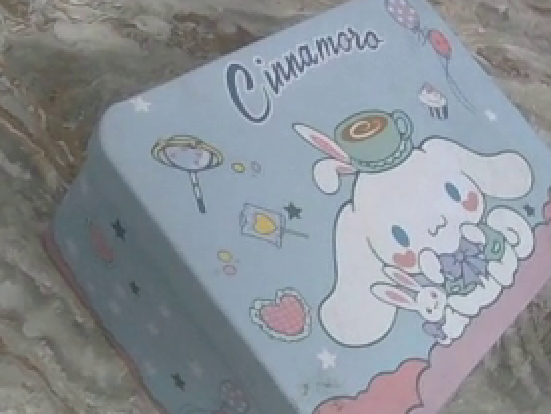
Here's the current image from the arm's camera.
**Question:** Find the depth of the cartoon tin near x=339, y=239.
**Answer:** 24.6 cm.

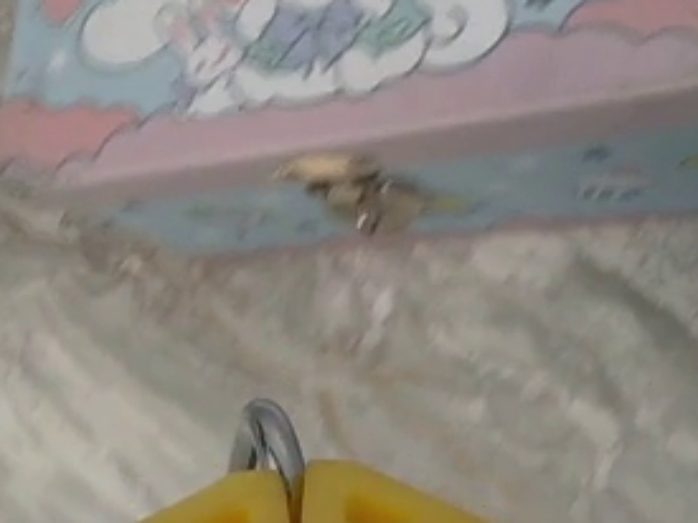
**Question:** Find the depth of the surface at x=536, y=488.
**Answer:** 22.9 cm.

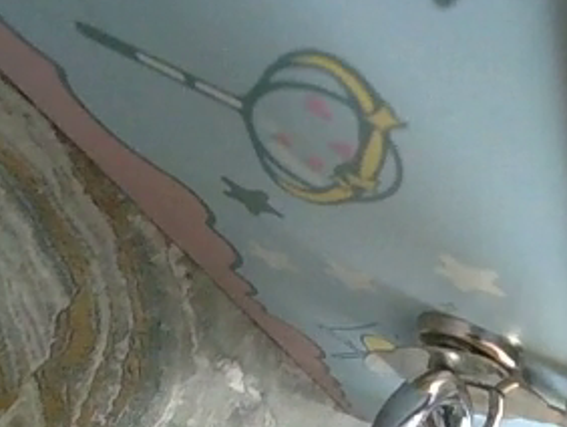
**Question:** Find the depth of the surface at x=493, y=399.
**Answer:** 8.9 cm.

